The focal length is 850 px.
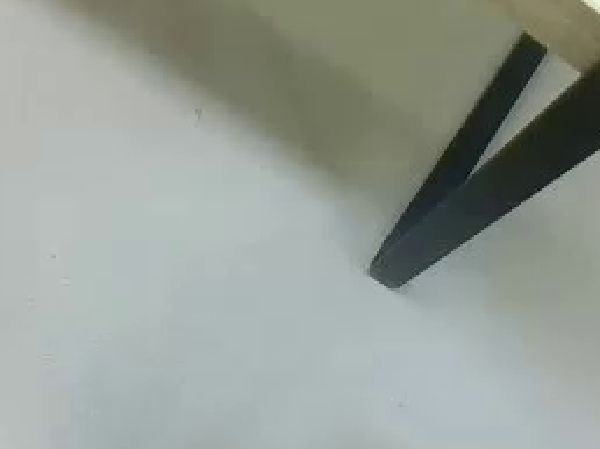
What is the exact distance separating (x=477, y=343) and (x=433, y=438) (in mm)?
32

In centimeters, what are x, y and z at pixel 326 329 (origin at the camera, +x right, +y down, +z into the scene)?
(0.8, 3.1, 25.3)

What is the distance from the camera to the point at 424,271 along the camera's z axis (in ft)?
0.842

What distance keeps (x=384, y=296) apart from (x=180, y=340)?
0.063 m

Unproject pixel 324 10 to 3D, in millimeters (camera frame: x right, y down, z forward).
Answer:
(8, -72, 280)

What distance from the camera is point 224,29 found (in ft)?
0.915

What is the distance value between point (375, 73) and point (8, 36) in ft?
0.415

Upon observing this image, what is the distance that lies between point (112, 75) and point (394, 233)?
0.106 metres

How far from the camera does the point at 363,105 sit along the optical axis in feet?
0.889

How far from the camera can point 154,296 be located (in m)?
0.255

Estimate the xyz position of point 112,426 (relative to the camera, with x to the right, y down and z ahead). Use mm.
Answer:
(-56, 60, 245)

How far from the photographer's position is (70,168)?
26.6 cm

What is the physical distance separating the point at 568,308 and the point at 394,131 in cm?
7.8

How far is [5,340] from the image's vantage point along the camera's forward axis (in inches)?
9.92

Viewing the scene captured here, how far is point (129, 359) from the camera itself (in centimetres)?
25.0

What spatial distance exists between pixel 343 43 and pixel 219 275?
8.7 cm

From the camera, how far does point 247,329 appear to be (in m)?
0.253

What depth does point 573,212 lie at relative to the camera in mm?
262
